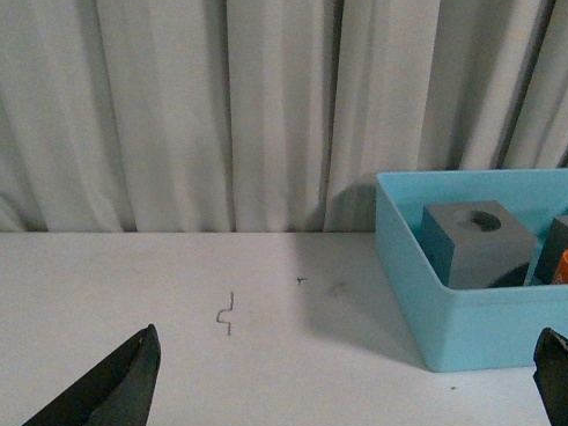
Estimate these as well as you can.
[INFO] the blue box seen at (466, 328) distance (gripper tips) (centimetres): 32.8
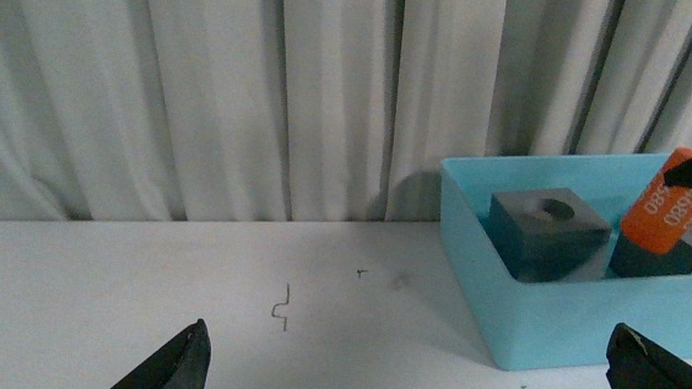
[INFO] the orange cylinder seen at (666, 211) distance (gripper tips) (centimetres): 41.5
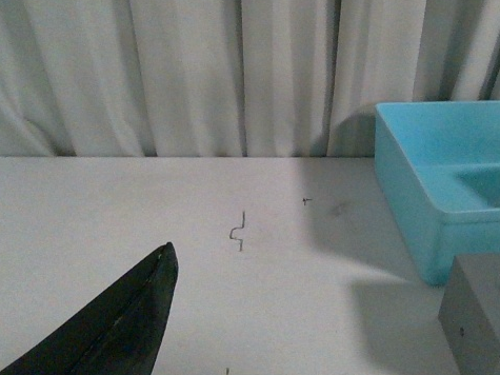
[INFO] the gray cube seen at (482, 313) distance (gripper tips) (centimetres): 25.4
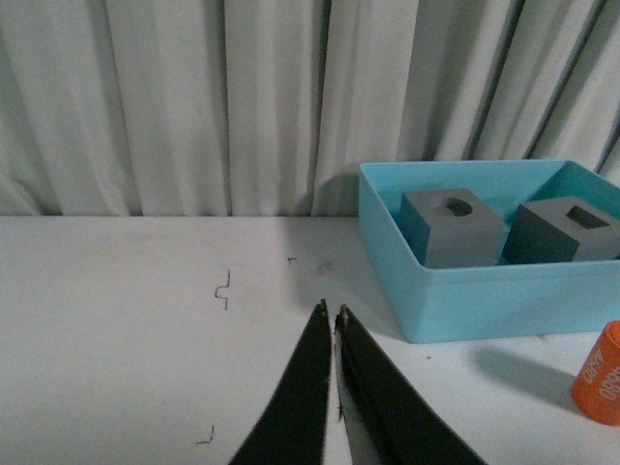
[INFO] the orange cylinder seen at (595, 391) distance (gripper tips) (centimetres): 38.0
